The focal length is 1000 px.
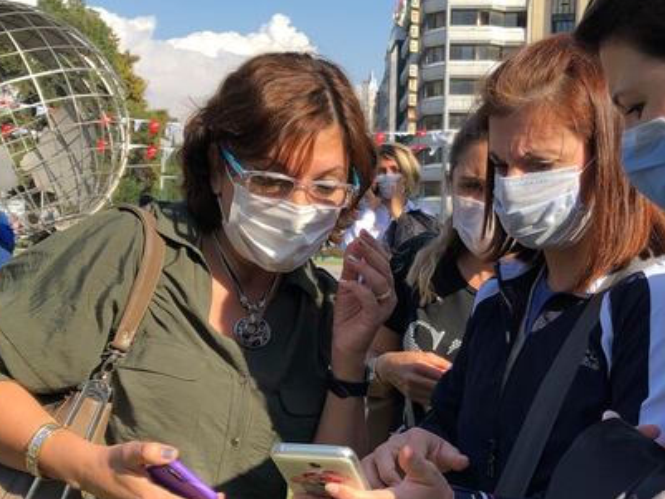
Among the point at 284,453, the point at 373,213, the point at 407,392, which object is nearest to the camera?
the point at 284,453

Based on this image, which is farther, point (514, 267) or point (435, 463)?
point (514, 267)

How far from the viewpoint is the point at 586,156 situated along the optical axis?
2076mm

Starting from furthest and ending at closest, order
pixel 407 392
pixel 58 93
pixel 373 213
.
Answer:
pixel 58 93 → pixel 373 213 → pixel 407 392

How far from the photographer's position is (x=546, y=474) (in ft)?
5.57

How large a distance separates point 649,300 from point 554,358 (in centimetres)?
20

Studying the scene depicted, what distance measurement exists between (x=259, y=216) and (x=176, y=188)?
385mm

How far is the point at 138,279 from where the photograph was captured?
81.2 inches

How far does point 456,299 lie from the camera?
360 centimetres

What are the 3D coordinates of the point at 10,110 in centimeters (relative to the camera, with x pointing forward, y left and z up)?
(1192, 366, 157)

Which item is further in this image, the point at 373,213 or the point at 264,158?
the point at 373,213

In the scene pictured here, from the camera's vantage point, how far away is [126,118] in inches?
513

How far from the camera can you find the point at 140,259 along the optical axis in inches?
82.2

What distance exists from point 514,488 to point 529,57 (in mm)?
899

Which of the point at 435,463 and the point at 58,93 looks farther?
the point at 58,93

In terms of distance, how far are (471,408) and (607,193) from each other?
1.66 ft

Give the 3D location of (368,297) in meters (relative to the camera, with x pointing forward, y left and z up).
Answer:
(2.27, -0.08, -0.11)

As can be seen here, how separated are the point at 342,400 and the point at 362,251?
1.28 ft

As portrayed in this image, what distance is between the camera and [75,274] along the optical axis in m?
2.02

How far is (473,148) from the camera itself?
351 centimetres

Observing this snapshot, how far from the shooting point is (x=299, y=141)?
2.21 metres

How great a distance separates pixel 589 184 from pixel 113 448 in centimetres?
106

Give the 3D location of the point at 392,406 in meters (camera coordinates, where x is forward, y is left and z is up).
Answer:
(3.47, -0.21, -0.55)
